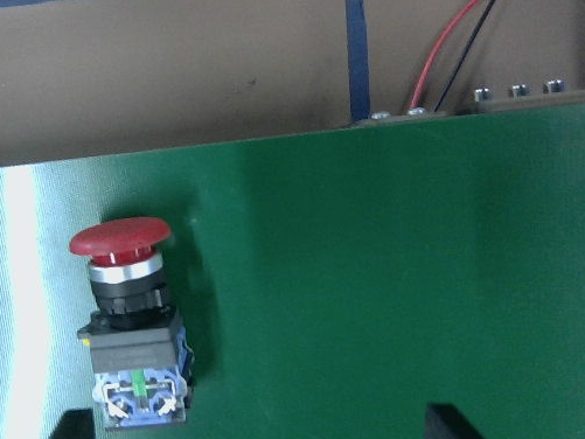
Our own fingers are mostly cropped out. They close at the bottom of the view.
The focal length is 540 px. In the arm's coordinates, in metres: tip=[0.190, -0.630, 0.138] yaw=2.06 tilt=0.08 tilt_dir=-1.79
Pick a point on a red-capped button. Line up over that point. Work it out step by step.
Red-capped button: pixel (122, 241)
Where the gripper would land: (255, 348)
Error right in the image ≈ -0.048 m
Error up in the image ≈ 0.050 m
Image right, in the arm's axes = (cos(yaw), sin(yaw)) = (cos(2.06), sin(2.06)) = (-0.470, 0.883)
Image up, in the arm's axes = (-sin(yaw), cos(yaw)) = (-0.883, -0.470)
Move = error right × image right + error up × image up = -0.048 × (-0.470, 0.883) + 0.050 × (-0.883, -0.470) = (-0.022, -0.066) m
Target = tip + move = (0.190, -0.630) + (-0.022, -0.066) = (0.168, -0.696) m
Distance to move = √((-0.022)² + (-0.066)²) = 0.070 m
Lined up already (within 0.02 m)? 0.070 ≥ 0.02, so no
